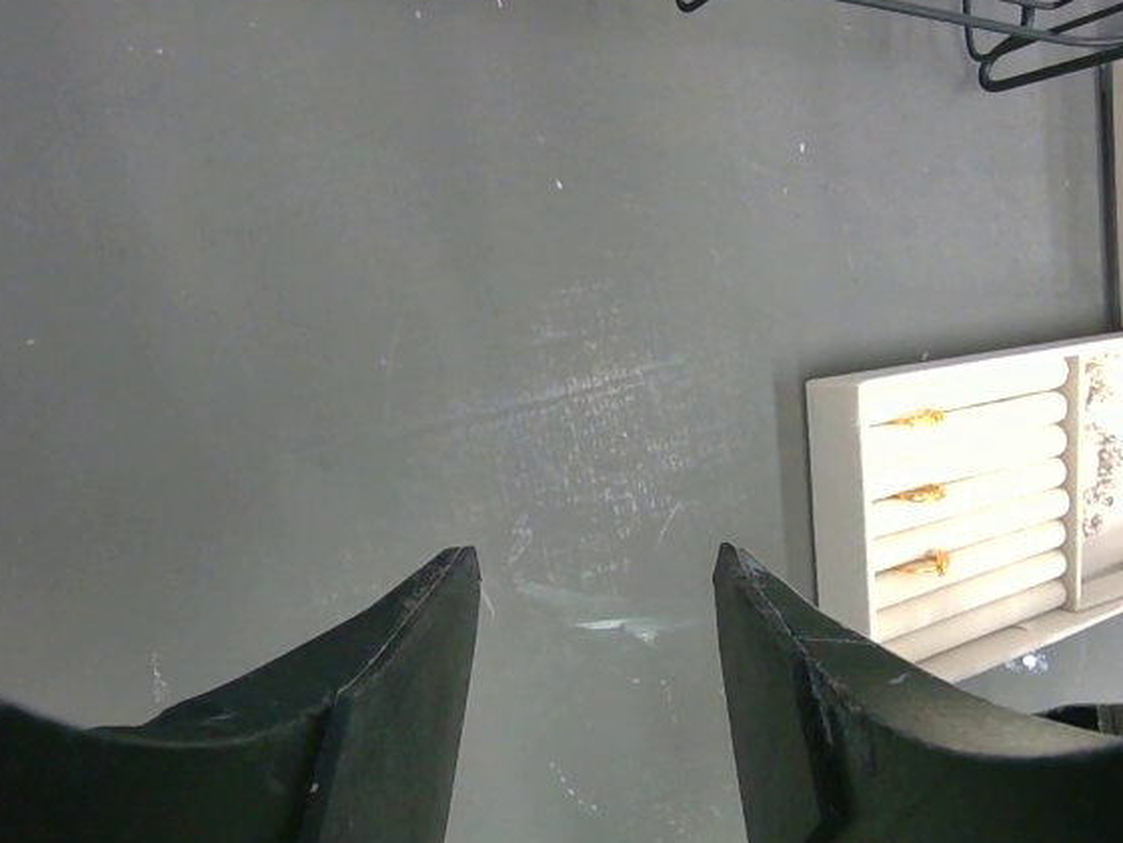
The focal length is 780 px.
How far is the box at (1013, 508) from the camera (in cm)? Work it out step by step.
Physical span ≈ 13.6 cm
Endpoints: (990, 355), (1035, 648)
Span in pixels = √((1035 - 990)² + (648 - 355)²) = 296 px
Distance = focal length × physical span / span in pixels = 780 × 13.6 / 296 = 35.8 cm
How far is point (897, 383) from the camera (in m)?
0.301
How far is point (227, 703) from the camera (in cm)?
7.7
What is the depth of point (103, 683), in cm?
21.3
